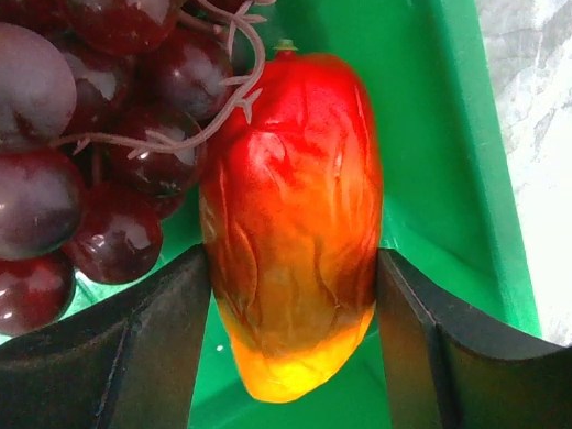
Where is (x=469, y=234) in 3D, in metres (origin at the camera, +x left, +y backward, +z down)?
(-0.054, -0.137, 0.006)

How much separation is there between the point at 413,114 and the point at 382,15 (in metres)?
0.028

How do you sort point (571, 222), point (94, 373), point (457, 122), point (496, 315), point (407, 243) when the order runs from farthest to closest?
1. point (571, 222)
2. point (407, 243)
3. point (496, 315)
4. point (457, 122)
5. point (94, 373)

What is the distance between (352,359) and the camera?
199mm

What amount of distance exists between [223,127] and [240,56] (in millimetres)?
17

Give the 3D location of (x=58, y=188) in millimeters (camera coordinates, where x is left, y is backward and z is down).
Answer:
(37, -81, -4)

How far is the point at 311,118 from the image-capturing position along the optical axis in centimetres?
11.7

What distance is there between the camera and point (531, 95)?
193 mm

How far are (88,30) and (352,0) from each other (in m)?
0.077

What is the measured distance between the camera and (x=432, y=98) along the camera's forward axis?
0.118m

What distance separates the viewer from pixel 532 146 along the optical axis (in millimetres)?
203

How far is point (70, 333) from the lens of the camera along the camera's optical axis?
8.3 cm

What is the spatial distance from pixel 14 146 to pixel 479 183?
10.3 cm

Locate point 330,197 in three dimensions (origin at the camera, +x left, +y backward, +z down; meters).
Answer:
(-0.012, -0.121, -0.004)

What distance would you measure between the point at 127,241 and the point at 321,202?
47 mm

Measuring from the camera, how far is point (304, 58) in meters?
0.122

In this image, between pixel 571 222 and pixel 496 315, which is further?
pixel 571 222

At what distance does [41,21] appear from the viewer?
85 millimetres

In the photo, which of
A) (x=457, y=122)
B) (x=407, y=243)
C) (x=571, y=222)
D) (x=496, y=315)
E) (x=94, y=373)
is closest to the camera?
(x=94, y=373)

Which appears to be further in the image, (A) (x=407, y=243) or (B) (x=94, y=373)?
(A) (x=407, y=243)

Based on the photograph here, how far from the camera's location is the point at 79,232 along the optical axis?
0.096 metres

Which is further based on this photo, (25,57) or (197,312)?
(197,312)

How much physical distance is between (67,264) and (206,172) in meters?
0.042
